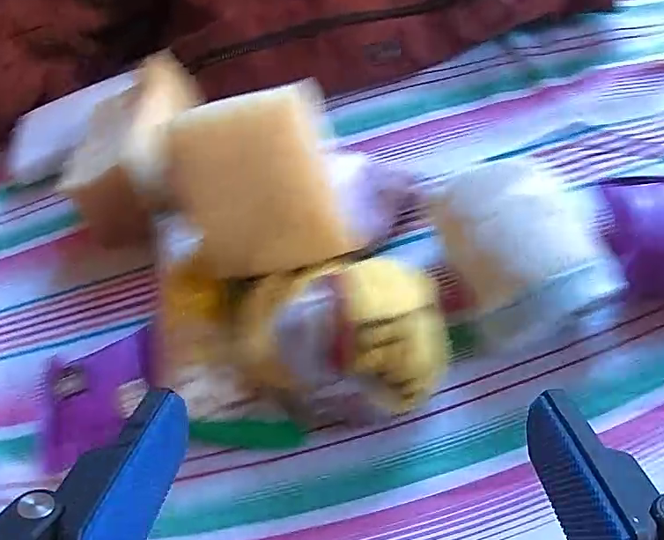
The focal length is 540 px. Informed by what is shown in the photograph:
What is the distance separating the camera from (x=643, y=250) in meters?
0.185

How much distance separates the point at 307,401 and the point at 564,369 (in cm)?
9.8

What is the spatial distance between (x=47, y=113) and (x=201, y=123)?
0.210 meters

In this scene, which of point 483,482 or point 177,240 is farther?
point 177,240

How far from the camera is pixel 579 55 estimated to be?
280 mm

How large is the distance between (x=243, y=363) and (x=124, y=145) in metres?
0.126

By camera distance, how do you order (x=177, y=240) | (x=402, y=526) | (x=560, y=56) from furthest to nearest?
(x=560, y=56), (x=177, y=240), (x=402, y=526)

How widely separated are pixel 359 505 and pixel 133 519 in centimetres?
11.4

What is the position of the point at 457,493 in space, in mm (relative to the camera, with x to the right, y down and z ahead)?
(44, 79, 177)

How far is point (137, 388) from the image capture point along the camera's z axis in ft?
0.651

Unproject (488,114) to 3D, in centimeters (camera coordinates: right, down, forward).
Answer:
(8.2, -8.2, 27.0)

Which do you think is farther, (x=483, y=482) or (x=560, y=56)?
(x=560, y=56)

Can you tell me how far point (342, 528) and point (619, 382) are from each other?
117 millimetres

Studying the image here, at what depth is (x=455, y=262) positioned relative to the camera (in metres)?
0.202

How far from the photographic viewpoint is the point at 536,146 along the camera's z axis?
9.91 inches

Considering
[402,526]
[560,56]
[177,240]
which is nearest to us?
[402,526]

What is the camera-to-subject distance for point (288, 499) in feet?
0.616

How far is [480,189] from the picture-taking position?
0.196m

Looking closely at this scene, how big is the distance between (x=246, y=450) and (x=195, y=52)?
229 millimetres

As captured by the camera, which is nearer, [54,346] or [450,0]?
[54,346]

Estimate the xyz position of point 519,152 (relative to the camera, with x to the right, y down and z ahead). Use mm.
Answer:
(92, -57, 252)

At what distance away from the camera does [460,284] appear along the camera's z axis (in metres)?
0.222

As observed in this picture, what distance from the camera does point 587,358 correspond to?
0.193 metres
